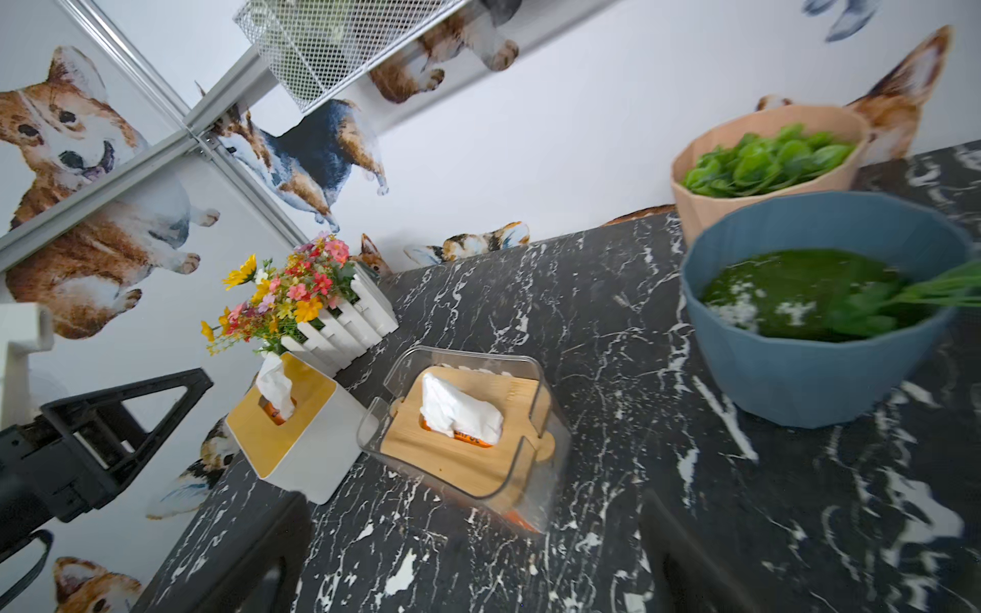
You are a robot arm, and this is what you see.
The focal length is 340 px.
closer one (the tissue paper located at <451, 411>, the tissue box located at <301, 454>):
The tissue paper.
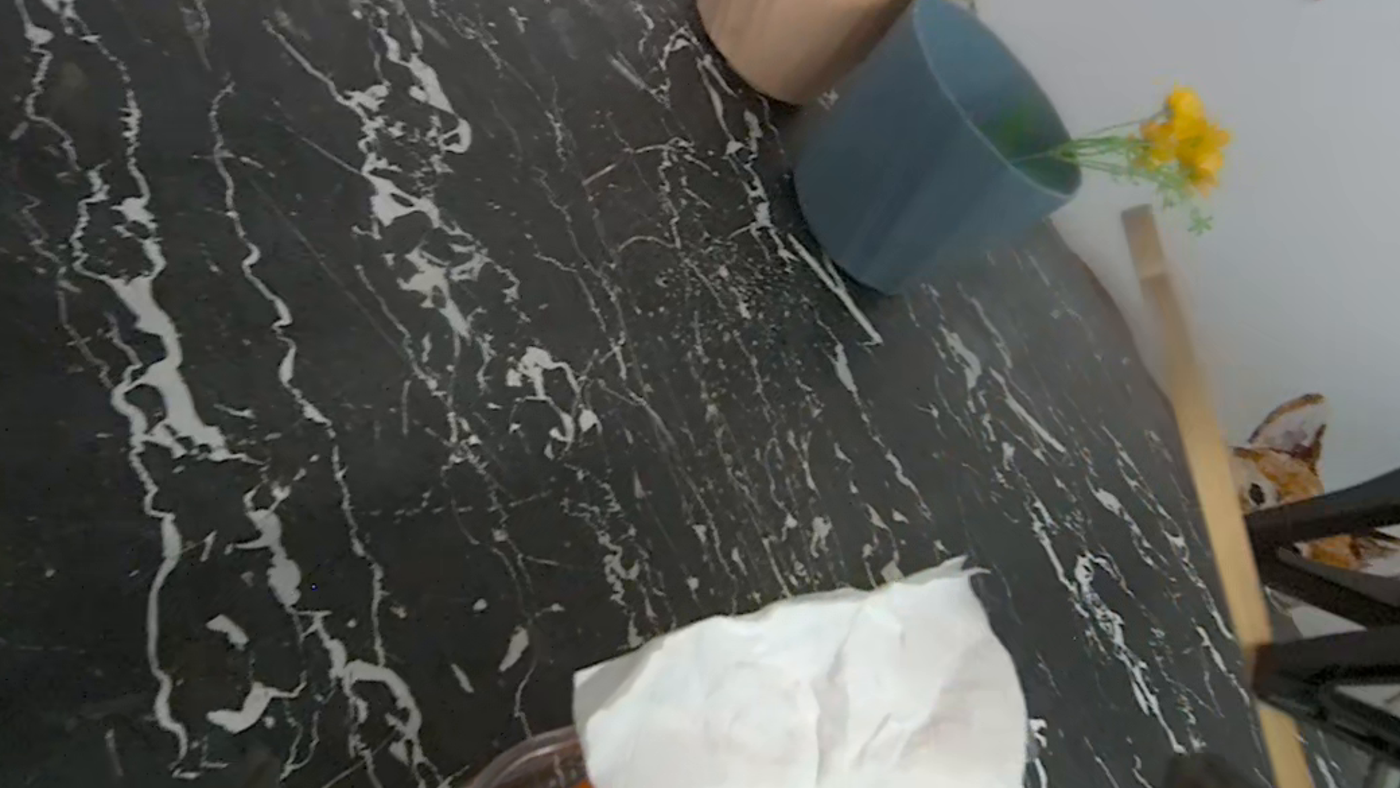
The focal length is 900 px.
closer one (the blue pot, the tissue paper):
The tissue paper.
